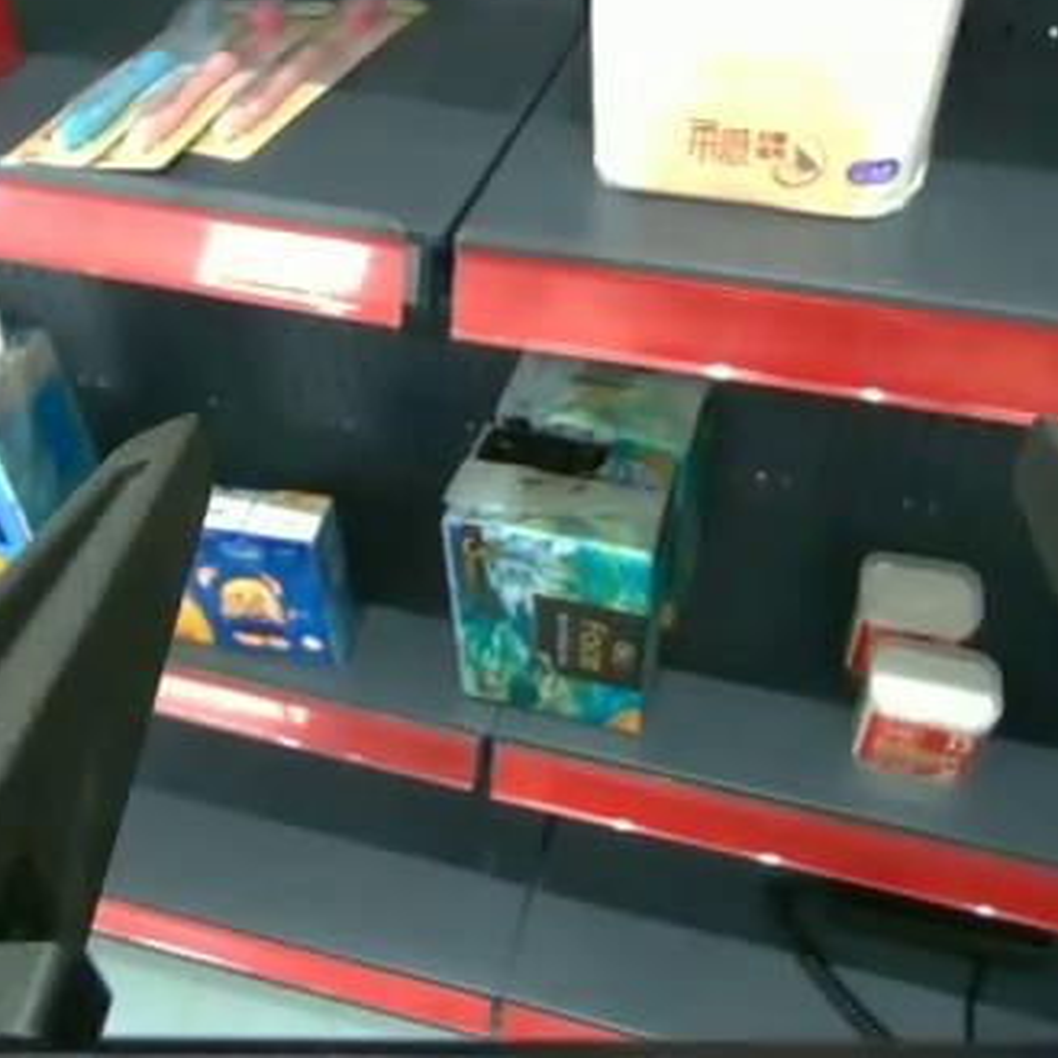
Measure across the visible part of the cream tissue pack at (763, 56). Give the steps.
True size ≈ 15.1 cm
Opposite edges: (595, 56), (946, 56)
Size in the image = 946 − 595 = 351 px
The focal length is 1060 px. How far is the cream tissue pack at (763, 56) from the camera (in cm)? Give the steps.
Depth = focal length × true size / size in the image = 1060 × 15.1 / 351 = 45.6 cm
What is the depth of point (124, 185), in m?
0.51
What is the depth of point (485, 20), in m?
0.66
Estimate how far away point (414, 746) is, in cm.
74.9
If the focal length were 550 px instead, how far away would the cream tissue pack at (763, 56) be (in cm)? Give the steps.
Depth = focal length × true size / size in the image = 550 × 15.1 / 351 = 23.7 cm
